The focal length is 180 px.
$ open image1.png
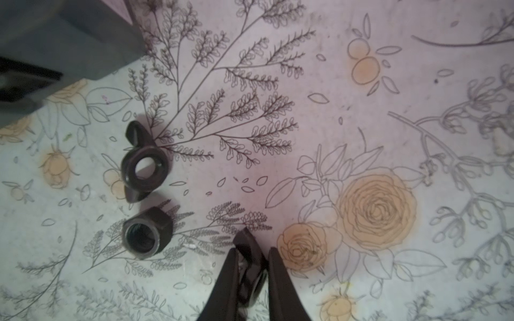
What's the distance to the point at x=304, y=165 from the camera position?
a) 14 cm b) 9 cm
b)
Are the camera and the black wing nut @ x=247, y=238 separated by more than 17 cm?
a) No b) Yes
a)
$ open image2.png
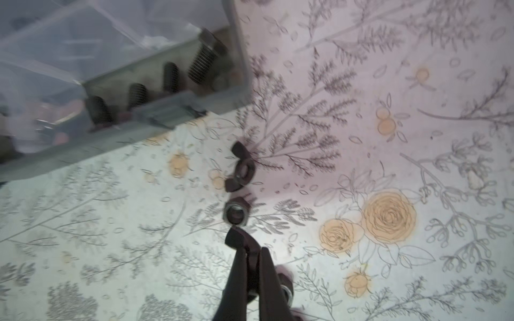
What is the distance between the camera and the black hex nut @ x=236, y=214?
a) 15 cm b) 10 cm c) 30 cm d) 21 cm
a)
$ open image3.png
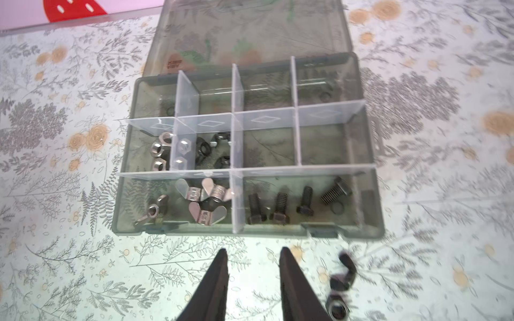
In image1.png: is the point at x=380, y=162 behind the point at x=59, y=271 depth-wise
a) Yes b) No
b)
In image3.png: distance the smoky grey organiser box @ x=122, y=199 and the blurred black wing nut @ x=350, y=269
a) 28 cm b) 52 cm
a)
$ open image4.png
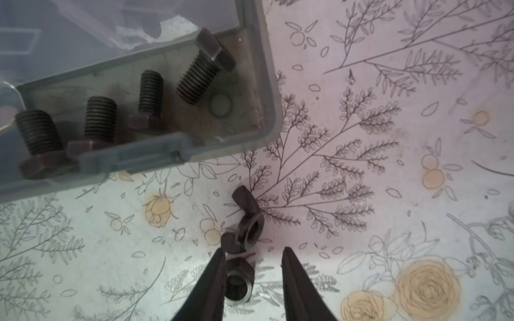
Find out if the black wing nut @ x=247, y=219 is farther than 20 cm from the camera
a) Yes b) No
b)
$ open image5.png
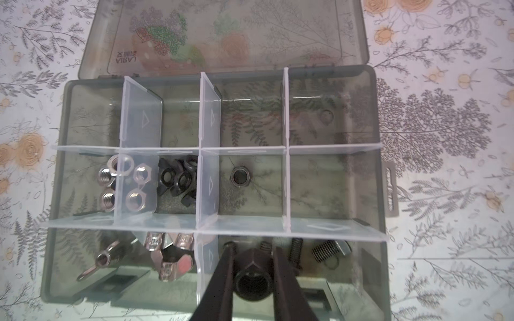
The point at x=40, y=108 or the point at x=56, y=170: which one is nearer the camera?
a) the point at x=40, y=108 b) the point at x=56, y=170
b)
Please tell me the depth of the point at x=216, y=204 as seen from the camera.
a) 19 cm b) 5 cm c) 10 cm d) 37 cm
a)
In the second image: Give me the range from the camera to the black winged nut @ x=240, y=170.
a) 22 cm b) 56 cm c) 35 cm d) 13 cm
d)
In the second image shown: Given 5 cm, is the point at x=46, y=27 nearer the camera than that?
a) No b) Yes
a)
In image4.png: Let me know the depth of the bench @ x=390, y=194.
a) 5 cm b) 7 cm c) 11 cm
c)
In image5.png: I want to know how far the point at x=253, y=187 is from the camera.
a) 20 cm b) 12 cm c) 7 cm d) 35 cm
a)
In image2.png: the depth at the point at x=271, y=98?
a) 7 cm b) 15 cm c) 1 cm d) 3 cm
b)
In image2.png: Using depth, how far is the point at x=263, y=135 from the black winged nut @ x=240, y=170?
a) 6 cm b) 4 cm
b)
